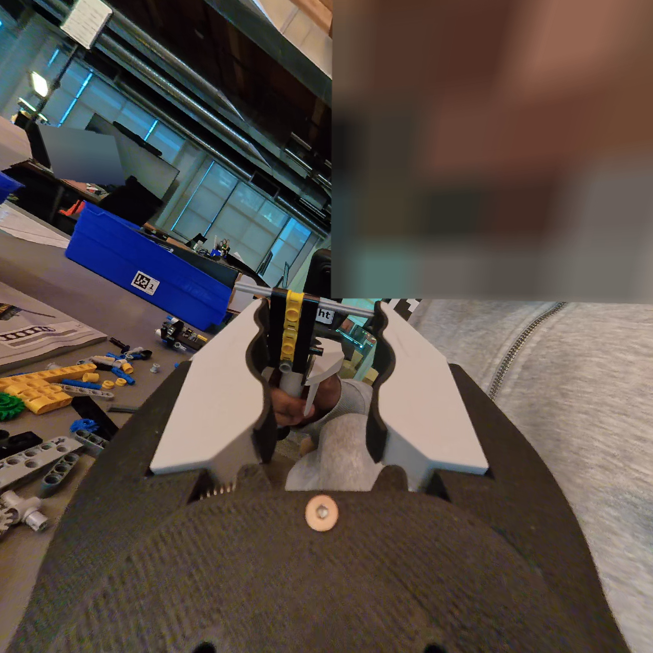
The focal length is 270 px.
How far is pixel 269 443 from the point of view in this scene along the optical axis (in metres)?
0.075

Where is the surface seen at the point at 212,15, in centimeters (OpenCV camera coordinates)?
(-130.1, -353.1, 311.4)

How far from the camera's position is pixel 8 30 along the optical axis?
4.432 m

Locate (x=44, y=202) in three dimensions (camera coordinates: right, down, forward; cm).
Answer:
(-197.4, -86.9, 191.9)

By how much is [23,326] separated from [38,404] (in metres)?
0.111

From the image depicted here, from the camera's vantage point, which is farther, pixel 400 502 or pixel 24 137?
pixel 24 137

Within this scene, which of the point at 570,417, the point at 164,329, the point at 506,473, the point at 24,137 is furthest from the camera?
the point at 164,329

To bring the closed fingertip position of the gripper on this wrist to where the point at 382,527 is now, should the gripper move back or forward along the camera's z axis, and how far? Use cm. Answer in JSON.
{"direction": "back", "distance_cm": 10.4}

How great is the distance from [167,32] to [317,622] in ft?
19.644

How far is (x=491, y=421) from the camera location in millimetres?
72

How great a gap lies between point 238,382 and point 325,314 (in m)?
0.232

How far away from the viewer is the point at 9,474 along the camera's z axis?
126 millimetres

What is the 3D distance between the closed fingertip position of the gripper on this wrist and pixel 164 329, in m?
0.283

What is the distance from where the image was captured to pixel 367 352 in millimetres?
4712

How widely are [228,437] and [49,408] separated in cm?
19.1

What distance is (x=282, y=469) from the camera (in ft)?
0.909

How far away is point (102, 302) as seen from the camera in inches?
15.33

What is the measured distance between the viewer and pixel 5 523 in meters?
0.111

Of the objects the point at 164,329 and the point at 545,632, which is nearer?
the point at 545,632

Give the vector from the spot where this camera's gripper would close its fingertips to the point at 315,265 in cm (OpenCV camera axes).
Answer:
(-1.2, -5.0, 13.6)

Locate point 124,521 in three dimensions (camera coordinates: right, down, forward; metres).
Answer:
(-0.038, 0.037, 0.052)

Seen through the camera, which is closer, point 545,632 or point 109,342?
point 545,632

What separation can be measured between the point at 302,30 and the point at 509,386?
10.404ft

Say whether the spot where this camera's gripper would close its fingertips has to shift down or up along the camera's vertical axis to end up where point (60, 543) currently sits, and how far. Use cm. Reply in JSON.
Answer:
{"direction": "down", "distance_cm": 5.5}

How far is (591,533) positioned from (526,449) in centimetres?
10.0

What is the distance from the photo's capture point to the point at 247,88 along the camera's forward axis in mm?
3958

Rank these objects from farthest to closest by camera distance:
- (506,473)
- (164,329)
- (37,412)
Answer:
(164,329)
(37,412)
(506,473)
